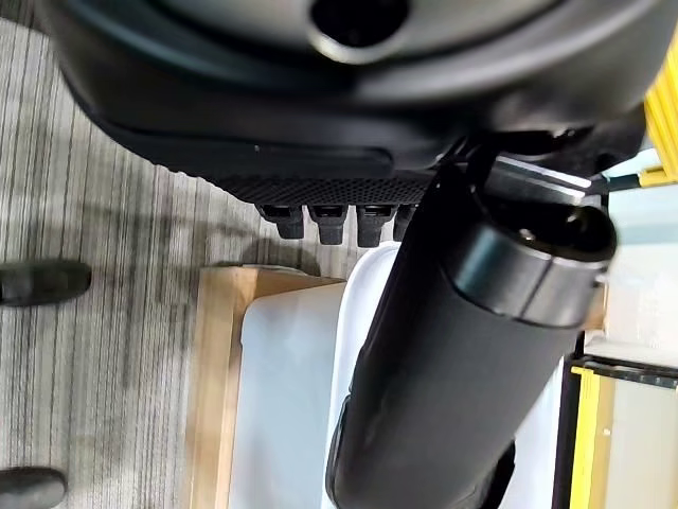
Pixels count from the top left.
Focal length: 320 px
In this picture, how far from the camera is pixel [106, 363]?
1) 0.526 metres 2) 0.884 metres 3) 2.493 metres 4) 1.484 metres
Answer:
1
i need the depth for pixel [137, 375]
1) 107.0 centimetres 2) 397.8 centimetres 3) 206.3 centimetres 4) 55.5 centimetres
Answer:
4
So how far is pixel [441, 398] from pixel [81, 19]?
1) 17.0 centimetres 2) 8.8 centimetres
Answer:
2
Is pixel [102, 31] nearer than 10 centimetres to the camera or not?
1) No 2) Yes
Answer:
2
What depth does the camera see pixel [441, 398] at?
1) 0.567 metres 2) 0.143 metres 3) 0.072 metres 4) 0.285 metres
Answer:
3
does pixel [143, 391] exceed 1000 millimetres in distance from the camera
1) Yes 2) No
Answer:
2
